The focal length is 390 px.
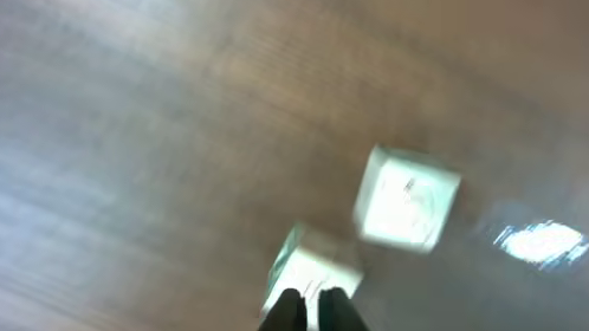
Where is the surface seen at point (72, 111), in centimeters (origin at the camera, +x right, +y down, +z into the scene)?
(-9.5, -2.3, 16.9)

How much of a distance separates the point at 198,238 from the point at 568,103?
176 mm

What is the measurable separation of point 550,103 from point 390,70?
0.237ft

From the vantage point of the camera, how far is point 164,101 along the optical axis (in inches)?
6.56

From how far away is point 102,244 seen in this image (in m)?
0.182

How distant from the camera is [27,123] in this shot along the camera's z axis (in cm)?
17.1

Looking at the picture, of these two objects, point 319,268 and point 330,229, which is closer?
point 319,268

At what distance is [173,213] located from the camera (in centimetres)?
17.7

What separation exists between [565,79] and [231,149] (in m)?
0.148

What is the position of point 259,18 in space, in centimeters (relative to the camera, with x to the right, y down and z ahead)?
(-1.4, -6.0, 15.8)

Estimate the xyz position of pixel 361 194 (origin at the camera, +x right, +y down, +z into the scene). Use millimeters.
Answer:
(30, 13, 169)

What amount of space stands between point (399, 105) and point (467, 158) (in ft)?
0.131

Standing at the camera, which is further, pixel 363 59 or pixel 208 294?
pixel 208 294

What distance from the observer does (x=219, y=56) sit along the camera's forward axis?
162 mm

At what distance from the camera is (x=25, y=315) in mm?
192

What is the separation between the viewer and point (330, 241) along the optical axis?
0.177m

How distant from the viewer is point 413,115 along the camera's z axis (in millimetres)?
164

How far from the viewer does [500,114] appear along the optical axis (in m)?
0.163

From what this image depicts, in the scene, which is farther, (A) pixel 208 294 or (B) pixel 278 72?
(A) pixel 208 294

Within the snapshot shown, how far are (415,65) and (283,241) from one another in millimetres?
98

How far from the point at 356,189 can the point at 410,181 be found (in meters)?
0.037
